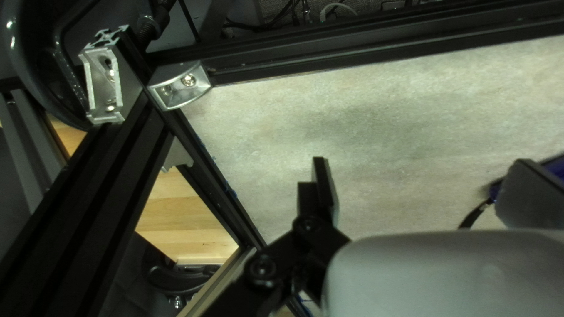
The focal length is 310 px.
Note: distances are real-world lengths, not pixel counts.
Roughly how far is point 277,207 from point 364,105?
15.0 cm

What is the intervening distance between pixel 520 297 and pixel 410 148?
0.180m

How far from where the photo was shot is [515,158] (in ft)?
0.764

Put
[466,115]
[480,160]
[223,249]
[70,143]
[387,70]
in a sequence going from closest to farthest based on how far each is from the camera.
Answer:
[387,70] < [466,115] < [480,160] < [70,143] < [223,249]

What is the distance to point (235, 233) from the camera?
1.071ft

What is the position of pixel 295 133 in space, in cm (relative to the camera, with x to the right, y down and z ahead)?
(1.0, -1.9, 23.0)

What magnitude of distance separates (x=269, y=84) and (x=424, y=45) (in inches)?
3.53

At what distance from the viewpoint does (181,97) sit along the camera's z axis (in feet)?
0.643

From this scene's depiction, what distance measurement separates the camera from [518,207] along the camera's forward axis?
138 millimetres

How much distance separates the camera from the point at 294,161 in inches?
10.09

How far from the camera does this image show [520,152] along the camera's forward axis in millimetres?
227

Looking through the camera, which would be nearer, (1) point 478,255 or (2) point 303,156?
(1) point 478,255

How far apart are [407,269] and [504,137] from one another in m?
0.197

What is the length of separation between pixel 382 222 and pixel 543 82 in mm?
186

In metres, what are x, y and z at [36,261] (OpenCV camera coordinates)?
(-0.095, 0.039, 0.121)

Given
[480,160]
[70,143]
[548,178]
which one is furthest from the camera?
[70,143]

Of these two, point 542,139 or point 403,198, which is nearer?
point 542,139

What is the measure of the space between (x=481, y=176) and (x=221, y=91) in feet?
0.700

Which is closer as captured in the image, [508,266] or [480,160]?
[508,266]

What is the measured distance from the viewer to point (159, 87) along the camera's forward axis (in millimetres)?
184

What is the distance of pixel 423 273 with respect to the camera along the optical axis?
0.230 feet

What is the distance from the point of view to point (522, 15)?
15.5 centimetres

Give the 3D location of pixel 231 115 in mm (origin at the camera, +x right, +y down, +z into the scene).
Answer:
(-35, -31, 220)
